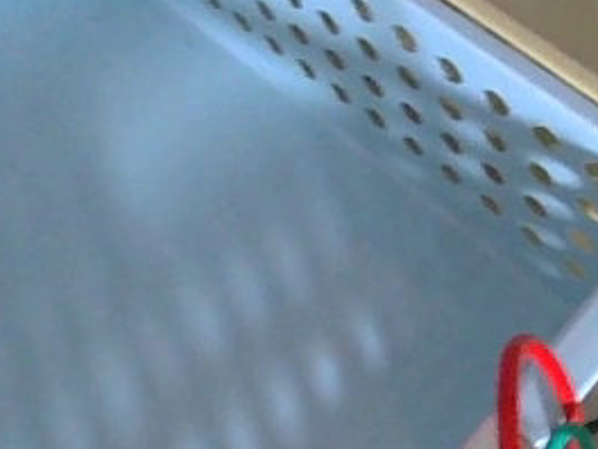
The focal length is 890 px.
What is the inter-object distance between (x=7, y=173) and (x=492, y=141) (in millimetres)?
168

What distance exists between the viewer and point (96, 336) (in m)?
0.273

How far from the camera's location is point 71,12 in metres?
0.335

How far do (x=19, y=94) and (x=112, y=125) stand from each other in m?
0.039

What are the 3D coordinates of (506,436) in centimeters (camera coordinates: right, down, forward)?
(3.6, 3.7, 15.3)

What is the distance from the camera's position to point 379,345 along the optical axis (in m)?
0.254

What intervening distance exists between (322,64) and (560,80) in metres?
0.094

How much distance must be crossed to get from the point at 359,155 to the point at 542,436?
143 millimetres

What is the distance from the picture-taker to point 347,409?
248 mm

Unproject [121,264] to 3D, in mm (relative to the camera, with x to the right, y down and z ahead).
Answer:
(-54, 12, 282)

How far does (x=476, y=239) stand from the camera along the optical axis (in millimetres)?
263

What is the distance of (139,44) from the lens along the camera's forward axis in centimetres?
32.1

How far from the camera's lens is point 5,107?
32.0cm

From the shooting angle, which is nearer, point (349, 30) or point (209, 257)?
point (349, 30)

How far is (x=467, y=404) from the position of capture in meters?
0.242

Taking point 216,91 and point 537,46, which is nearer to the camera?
point 537,46

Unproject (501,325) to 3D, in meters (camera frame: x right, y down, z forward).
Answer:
(0.058, 0.029, 0.250)

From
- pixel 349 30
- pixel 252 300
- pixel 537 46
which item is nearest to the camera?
pixel 537 46

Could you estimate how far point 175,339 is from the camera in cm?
26.7

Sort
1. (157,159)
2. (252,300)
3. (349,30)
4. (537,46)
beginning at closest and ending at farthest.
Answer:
1. (537,46)
2. (349,30)
3. (252,300)
4. (157,159)

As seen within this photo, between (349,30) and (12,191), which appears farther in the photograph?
(12,191)

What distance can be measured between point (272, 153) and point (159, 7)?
0.077 meters
